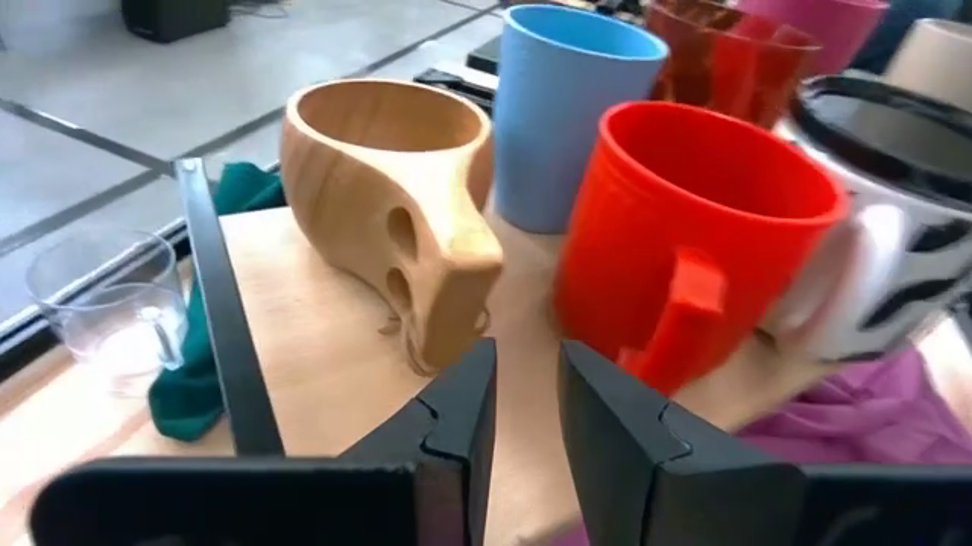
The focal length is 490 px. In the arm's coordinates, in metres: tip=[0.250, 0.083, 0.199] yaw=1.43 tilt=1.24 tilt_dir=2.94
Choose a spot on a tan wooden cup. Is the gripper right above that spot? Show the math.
Tan wooden cup: at (398, 205)
Spot straight below the gripper: (487, 507)
Gap right in the image ≈ -0.039 m
Gap up in the image ≈ 0.071 m
Image right, in the arm's axes = (cos(yaw), sin(yaw)) = (cos(1.43), sin(1.43)) = (0.140, 0.990)
Image up, in the arm's axes = (-sin(yaw), cos(yaw)) = (-0.990, 0.140)
Move = gap right × image right + gap up × image up = -0.039 × (0.140, 0.990) + 0.071 × (-0.990, 0.140) = (-0.076, -0.029) m
Goal = tip + move = (0.250, 0.083) + (-0.076, -0.029) = (0.174, 0.054) m
Distance to move = √((-0.076)² + (-0.029)²) = 0.081 m
Lined up (within 0.02 m)? 0.081 ≥ 0.02, so no
